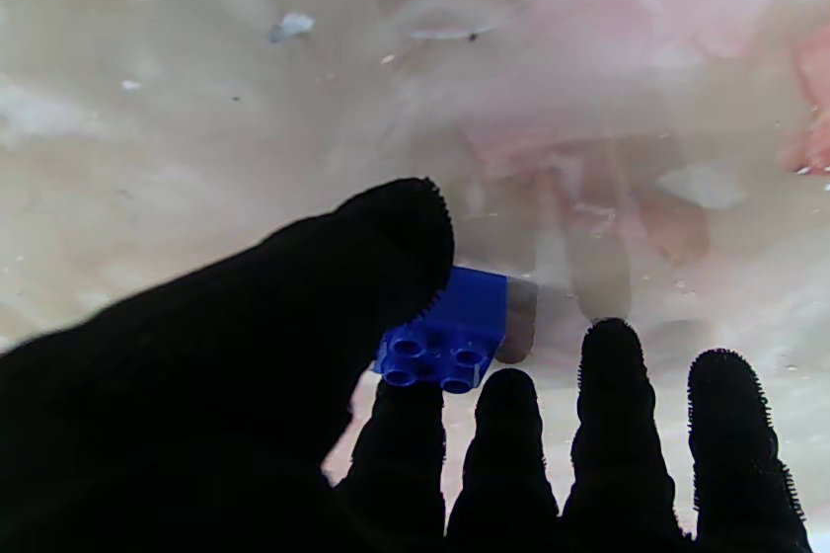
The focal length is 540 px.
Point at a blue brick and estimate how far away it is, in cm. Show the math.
Position in the image: (445, 332)
Edge pixels: (432, 383), (457, 266)
Apparent size = sqrt((457 - 432)**2 + (383 - 266)**2) = 120 px
Actual size ~ 3.5 cm
Depth = focal length * actual size / apparent size = 540 * 3.5 / 120 = 15.8 cm
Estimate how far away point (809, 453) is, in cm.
24.9
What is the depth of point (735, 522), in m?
0.109
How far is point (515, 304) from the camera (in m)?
0.168
